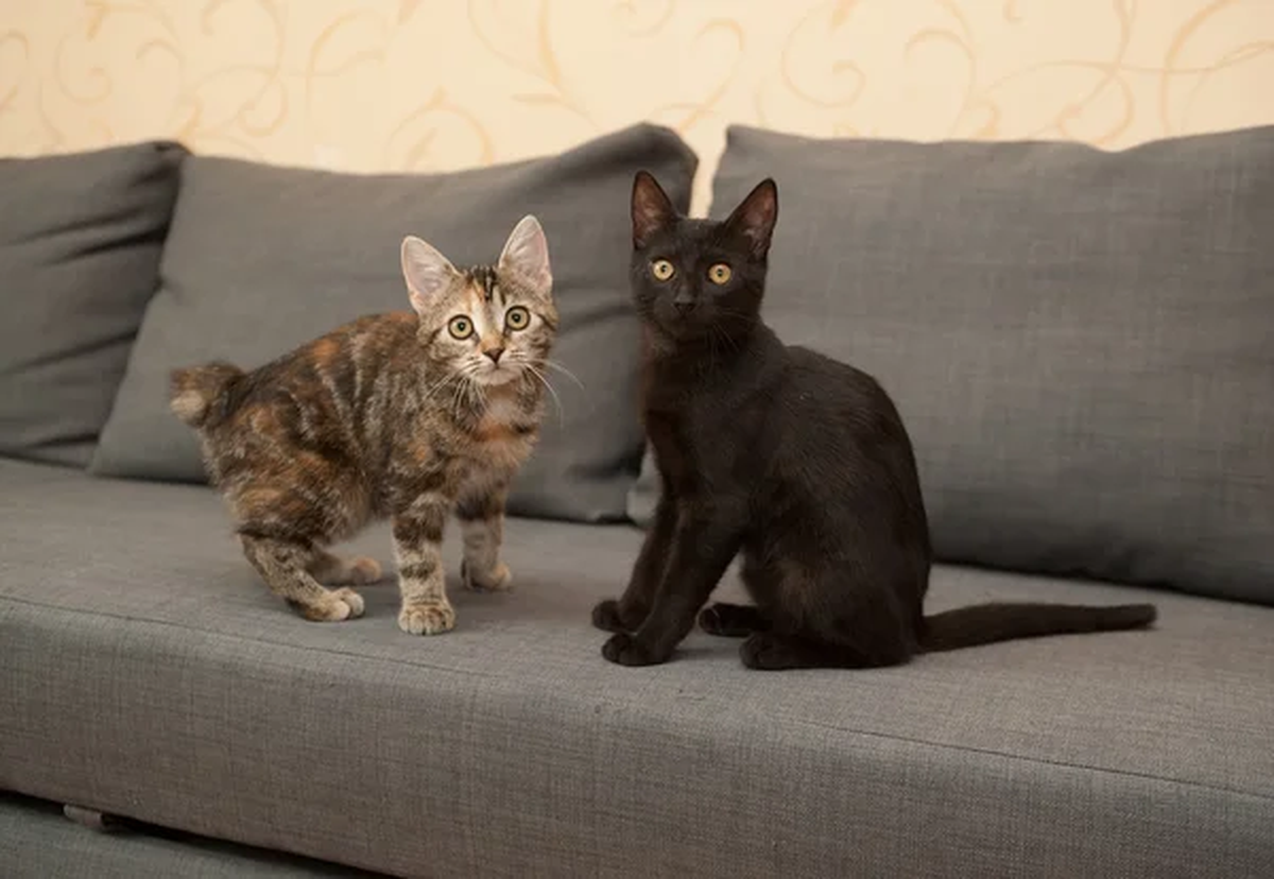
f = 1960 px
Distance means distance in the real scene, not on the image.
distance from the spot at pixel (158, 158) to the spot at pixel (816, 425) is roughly 0.89 m
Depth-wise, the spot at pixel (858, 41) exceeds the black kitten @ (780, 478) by 0.48 m.
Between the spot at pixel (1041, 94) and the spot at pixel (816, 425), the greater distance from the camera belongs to the spot at pixel (1041, 94).
